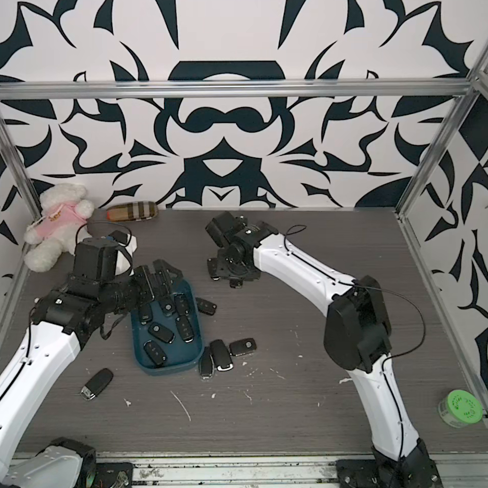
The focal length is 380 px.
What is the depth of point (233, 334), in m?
0.956
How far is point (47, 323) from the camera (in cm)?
51.6
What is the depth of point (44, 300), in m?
0.557
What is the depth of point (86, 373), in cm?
89.6
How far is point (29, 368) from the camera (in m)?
0.469
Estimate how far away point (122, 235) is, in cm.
72.1
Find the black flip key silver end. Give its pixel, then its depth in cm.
(206, 368), 89.5 cm
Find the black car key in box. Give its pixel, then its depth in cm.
(183, 310), 98.0 cm
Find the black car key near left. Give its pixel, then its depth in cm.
(100, 382), 87.0 cm
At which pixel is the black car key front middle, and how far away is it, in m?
(223, 361), 0.902 m
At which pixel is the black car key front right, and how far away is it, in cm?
(247, 346), 92.4 cm
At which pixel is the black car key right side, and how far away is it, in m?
(184, 322), 0.960 m
